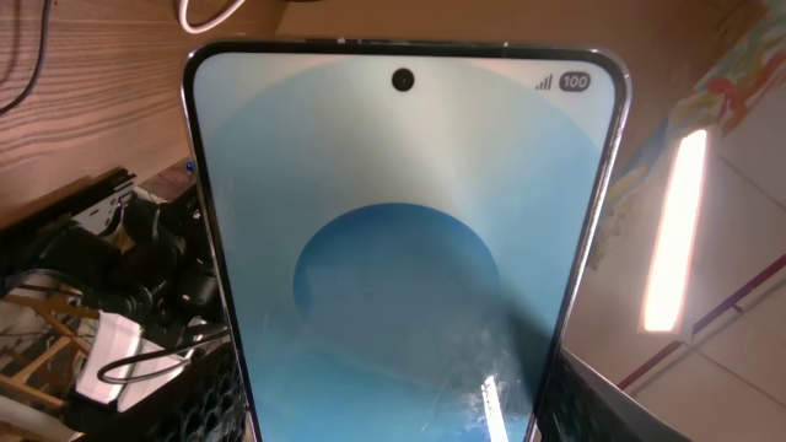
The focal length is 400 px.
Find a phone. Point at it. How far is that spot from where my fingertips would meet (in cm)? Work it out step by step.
Where the fingertips would meet: pixel (389, 363), depth ≈ 9.5 cm
Phone: pixel (405, 158), depth ≈ 6.7 cm
Forward = object depth - fingertip depth = 6.7 - 9.5 = -2.8 cm
Right of the fingertips ≈ 0.3 cm
Down from the fingertips ≈ -4.4 cm
Straight-line distance = √(forward² + right² + down²) = √((-2.8)² + 0.3² + (-4.4)²) = 5.2 cm
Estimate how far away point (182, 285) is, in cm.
43.1
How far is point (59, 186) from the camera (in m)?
0.45
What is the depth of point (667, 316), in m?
2.04
